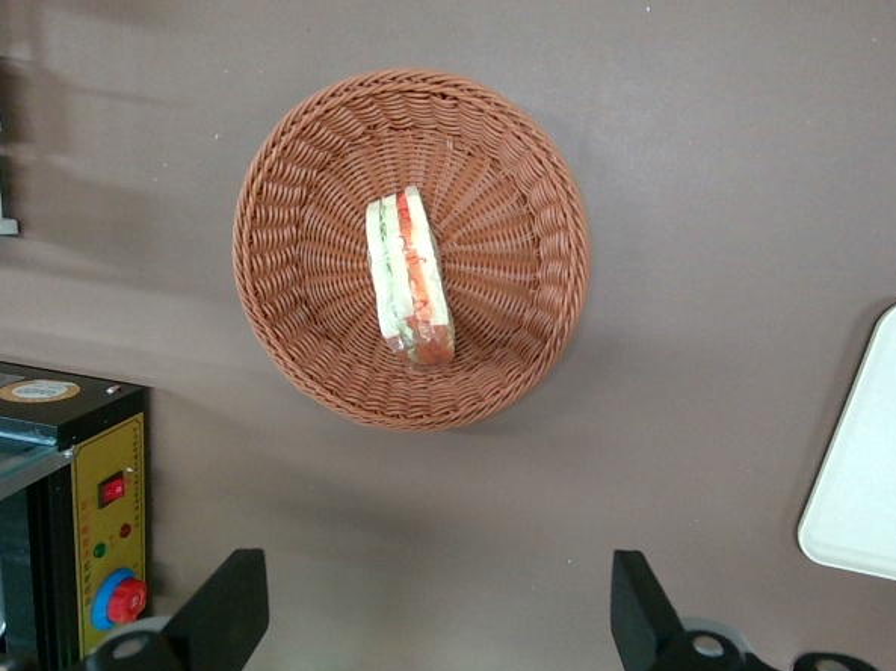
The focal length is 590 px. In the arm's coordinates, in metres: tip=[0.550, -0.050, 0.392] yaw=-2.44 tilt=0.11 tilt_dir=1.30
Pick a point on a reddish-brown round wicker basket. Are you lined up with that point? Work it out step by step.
Reddish-brown round wicker basket: pixel (289, 195)
Where the gripper would land: (510, 333)
Offset right in the picture ≈ -0.188 m
Offset up in the picture ≈ 0.122 m
Picture right, in the arm's axes = (cos(yaw), sin(yaw)) = (cos(-2.44), sin(-2.44)) = (-0.764, -0.645)
Picture up, in the arm's axes = (-sin(yaw), cos(yaw)) = (0.645, -0.764)
Move = offset right × picture right + offset up × picture up = -0.188 × (-0.764, -0.645) + 0.122 × (0.645, -0.764) = (0.222, 0.028) m
Target = tip + move = (0.550, -0.050) + (0.222, 0.028) = (0.772, -0.022) m
Distance to move = √(0.222² + 0.028²) = 0.224 m
Lined up (within 0.02 m)? 0.224 ≥ 0.02, so no
